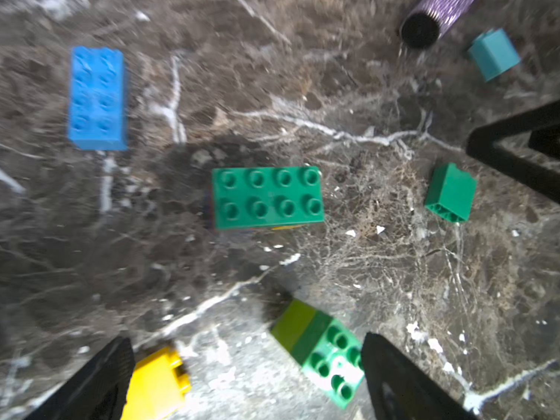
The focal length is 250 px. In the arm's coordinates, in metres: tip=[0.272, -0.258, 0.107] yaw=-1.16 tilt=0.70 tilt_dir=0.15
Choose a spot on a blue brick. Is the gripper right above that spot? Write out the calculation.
Blue brick: at (97, 97)
Where the gripper would land: (217, 304)
Error right in the image ≈ -0.087 m
Error up in the image ≈ 0.132 m
Image right, in the arm's axes = (cos(yaw), sin(yaw)) = (cos(-1.16), sin(-1.16)) = (0.399, -0.917)
Image up, in the arm's axes = (-sin(yaw), cos(yaw)) = (0.917, 0.399)
Move = error right × image right + error up × image up = -0.087 × (0.399, -0.917) + 0.132 × (0.917, 0.399) = (0.086, 0.132) m
New position = tip + move = (0.272, -0.258) + (0.086, 0.132) = (0.358, -0.126) m
Length of the move = √(0.086² + 0.132²) = 0.158 m
Lined up (within 0.02 m)? 0.158 ≥ 0.02, so no
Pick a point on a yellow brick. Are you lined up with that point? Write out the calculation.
Yellow brick: at (154, 385)
Where the gripper would land: (217, 304)
Error right in the image ≈ -0.039 m
Error up in the image ≈ -0.042 m
Image right, in the arm's axes = (cos(yaw), sin(yaw)) = (cos(-1.16), sin(-1.16)) = (0.399, -0.917)
Image up, in the arm's axes = (-sin(yaw), cos(yaw)) = (0.917, 0.399)
Move = error right × image right + error up × image up = -0.039 × (0.399, -0.917) + (-0.042) × (0.917, 0.399) = (-0.054, 0.019) m
New position = tip + move = (0.272, -0.258) + (-0.054, 0.019) = (0.218, -0.239) m
Length of the move = √((-0.054)² + 0.019²) = 0.057 m
Lined up (within 0.02 m)? 0.057 ≥ 0.02, so no
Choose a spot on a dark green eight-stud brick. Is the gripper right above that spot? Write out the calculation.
Dark green eight-stud brick: at (267, 196)
Where the gripper would land: (217, 304)
Error right in the image ≈ 0.020 m
Error up in the image ≈ 0.062 m
Image right, in the arm's axes = (cos(yaw), sin(yaw)) = (cos(-1.16), sin(-1.16)) = (0.399, -0.917)
Image up, in the arm's axes = (-sin(yaw), cos(yaw)) = (0.917, 0.399)
Move = error right × image right + error up × image up = 0.020 × (0.399, -0.917) + 0.062 × (0.917, 0.399) = (0.065, 0.006) m
New position = tip + move = (0.272, -0.258) + (0.065, 0.006) = (0.337, -0.252) m
Length of the move = √(0.065² + 0.006²) = 0.065 m
Lined up (within 0.02 m)? 0.065 ≥ 0.02, so no
